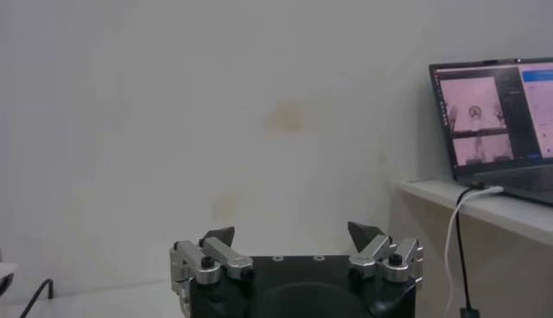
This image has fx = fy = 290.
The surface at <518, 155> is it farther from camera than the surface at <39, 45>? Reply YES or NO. YES
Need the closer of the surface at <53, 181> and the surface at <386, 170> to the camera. the surface at <53, 181>
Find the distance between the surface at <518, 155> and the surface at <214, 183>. 64.8 cm
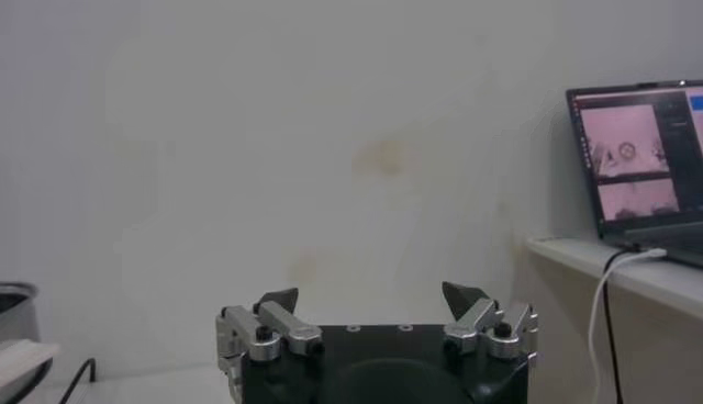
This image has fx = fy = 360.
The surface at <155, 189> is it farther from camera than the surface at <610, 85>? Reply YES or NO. NO
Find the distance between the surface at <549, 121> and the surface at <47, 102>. 81.2 cm
